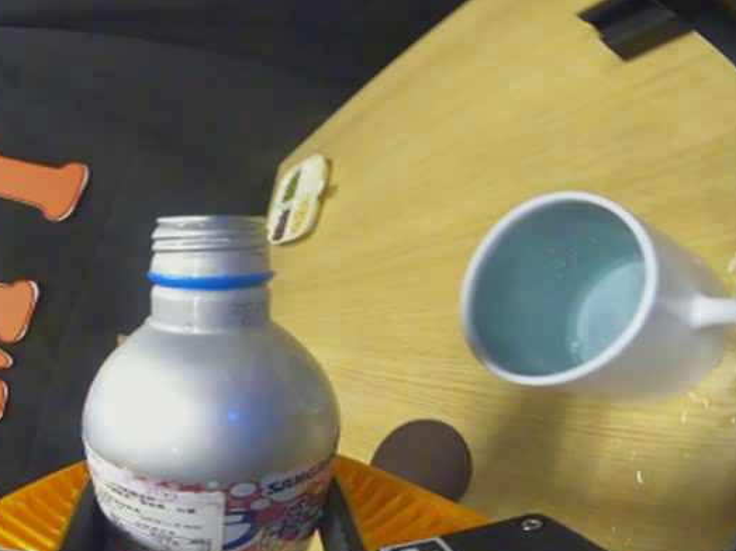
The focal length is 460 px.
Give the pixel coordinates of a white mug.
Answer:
(577, 297)

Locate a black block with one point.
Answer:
(631,21)

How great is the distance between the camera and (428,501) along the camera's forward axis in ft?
0.339

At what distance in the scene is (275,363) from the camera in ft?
0.305

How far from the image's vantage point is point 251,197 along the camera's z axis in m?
0.749

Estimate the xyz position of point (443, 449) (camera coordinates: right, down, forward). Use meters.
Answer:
(0.045, 0.097, 0.218)

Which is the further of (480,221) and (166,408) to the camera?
(480,221)

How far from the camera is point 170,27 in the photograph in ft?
2.012

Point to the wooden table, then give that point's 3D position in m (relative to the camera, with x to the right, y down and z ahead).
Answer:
[493,125], at (0.080, -0.097, 0.253)

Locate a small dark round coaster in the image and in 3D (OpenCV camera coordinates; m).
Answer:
(425, 457), at (0.037, 0.106, 0.226)

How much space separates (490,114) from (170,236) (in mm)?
229

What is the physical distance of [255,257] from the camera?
9.5cm

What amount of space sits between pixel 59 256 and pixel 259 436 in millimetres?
675

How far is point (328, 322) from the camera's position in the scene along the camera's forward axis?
1.190 ft

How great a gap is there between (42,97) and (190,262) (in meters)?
0.764

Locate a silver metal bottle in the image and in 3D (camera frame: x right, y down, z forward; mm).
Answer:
[211, 413], at (-28, 30, 80)

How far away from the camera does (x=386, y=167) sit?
1.136ft

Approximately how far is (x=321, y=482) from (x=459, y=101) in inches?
10.78

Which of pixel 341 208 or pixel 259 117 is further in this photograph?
pixel 259 117

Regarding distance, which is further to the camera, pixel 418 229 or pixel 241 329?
pixel 418 229

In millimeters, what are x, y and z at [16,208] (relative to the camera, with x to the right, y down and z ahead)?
(-527, -131, 552)

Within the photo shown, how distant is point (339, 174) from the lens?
1.368 feet
